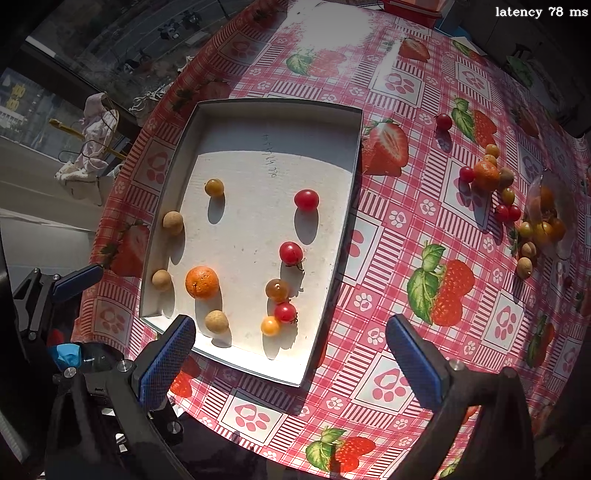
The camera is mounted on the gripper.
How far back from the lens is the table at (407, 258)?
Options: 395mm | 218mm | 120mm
218mm
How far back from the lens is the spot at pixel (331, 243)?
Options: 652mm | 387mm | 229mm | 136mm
229mm
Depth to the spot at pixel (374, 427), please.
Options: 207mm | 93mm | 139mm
207mm
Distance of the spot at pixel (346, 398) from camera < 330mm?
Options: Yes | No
Yes
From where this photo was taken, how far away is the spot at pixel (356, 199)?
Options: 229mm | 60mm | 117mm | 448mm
229mm
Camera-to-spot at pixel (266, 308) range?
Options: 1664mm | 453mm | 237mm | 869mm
237mm
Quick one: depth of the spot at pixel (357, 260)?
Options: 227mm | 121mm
227mm
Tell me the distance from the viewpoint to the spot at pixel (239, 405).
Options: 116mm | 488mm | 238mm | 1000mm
238mm
